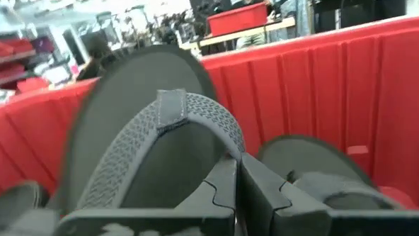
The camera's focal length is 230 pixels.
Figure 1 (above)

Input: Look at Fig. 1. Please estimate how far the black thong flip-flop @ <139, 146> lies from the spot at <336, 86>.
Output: about 22.6 centimetres
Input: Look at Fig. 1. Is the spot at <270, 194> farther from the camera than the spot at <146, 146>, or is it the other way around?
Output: the spot at <146, 146>
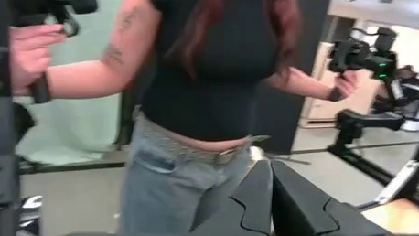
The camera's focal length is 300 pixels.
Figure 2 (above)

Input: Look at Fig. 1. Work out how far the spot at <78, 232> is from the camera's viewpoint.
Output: about 3.6 centimetres
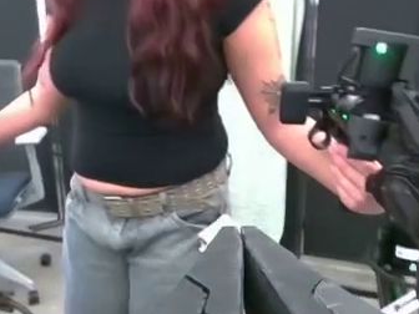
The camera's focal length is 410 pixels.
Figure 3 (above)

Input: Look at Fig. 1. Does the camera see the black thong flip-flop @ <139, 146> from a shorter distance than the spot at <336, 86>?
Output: yes
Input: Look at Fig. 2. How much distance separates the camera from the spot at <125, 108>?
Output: about 233.6 centimetres
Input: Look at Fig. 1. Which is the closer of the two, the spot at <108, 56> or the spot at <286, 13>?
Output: the spot at <108, 56>
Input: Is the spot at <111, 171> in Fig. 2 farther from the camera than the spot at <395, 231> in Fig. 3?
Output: yes
